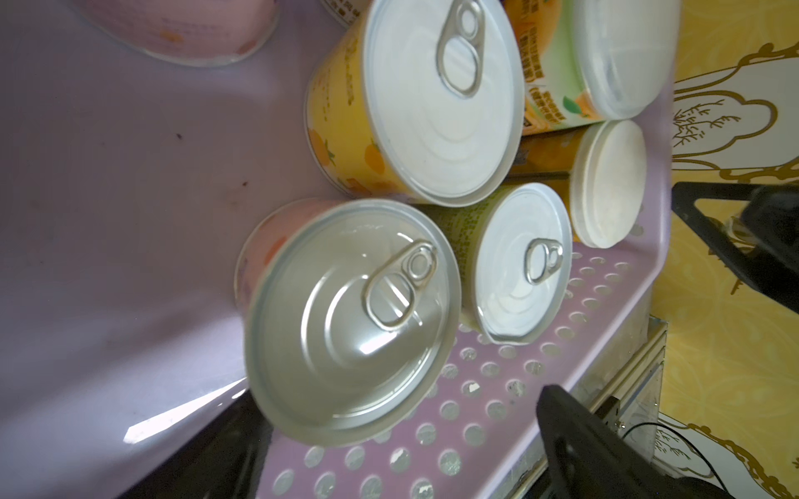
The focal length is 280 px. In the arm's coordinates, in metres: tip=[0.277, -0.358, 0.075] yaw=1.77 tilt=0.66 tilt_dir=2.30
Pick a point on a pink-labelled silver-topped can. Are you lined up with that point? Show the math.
Pink-labelled silver-topped can: pixel (350, 319)
Going straight down, the gripper lands at: (394, 392)
Gap right in the picture ≈ -0.015 m
Gap up in the picture ≈ 0.030 m
Picture right, in the arm's axes = (cos(yaw), sin(yaw)) = (cos(1.77), sin(1.77)) = (-0.198, 0.980)
Picture up, in the arm's axes = (-sin(yaw), cos(yaw)) = (-0.980, -0.198)
Move = gap right × picture right + gap up × picture up = -0.015 × (-0.198, 0.980) + 0.030 × (-0.980, -0.198) = (-0.026, -0.021) m
New position = tip + move = (0.277, -0.358) + (-0.026, -0.021) = (0.251, -0.379) m
Distance to move = √((-0.026)² + (-0.021)²) = 0.033 m
Lined up (within 0.02 m)? 0.033 ≥ 0.02, so no
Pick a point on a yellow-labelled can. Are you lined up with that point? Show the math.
Yellow-labelled can: pixel (519, 264)
Going straight down, the gripper lands at: (394, 392)
Gap right in the picture ≈ 0.070 m
Gap up in the picture ≈ 0.035 m
Picture right, in the arm's axes = (cos(yaw), sin(yaw)) = (cos(1.77), sin(1.77)) = (-0.198, 0.980)
Picture up, in the arm's axes = (-sin(yaw), cos(yaw)) = (-0.980, -0.198)
Move = gap right × picture right + gap up × picture up = 0.070 × (-0.198, 0.980) + 0.035 × (-0.980, -0.198) = (-0.048, 0.062) m
New position = tip + move = (0.277, -0.358) + (-0.048, 0.062) = (0.229, -0.296) m
Distance to move = √((-0.048)² + 0.062²) = 0.078 m
Lined up (within 0.02 m)? 0.078 ≥ 0.02, so no
